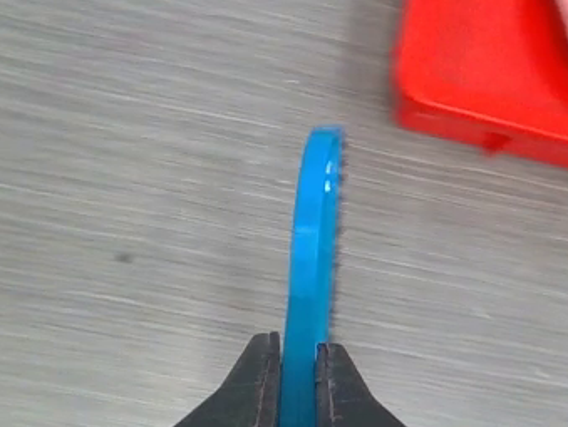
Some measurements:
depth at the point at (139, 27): 41.0 cm
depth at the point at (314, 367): 12.4 cm
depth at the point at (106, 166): 38.8 cm
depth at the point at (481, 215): 39.9 cm
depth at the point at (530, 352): 38.1 cm
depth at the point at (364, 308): 38.0 cm
